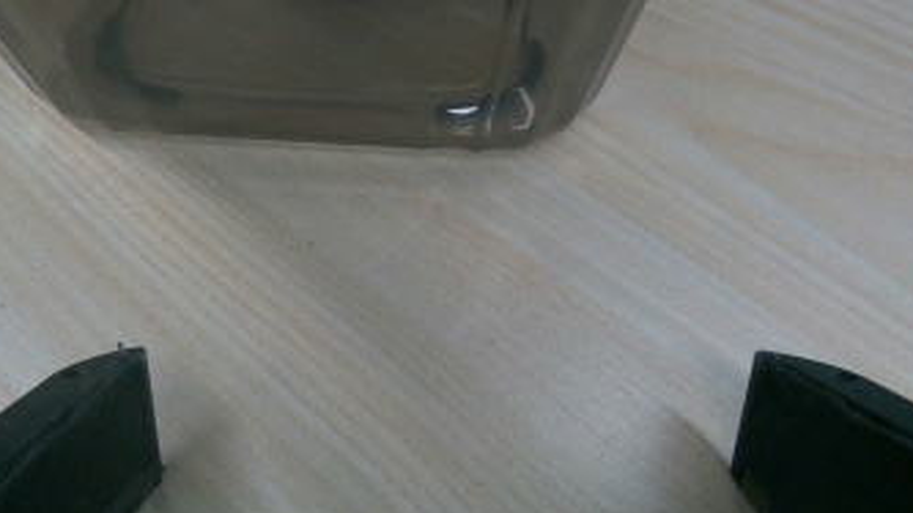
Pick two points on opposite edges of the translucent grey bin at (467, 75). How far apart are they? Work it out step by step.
Real size ≈ 13.7 cm
Opposite edges: (23, 74), (607, 74)
Size in the image = 607 - 23 = 584 px
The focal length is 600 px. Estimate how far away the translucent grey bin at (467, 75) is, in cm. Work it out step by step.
Distance = focal length * real size / size in the image = 600 * 13.7 / 584 = 14.1 cm
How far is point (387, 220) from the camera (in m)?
0.121
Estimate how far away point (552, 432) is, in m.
0.101
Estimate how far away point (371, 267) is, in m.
0.116
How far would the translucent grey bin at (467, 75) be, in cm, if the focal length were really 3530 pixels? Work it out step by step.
Distance = focal length * real size / size in the image = 3530 * 13.7 / 584 = 82.8 cm
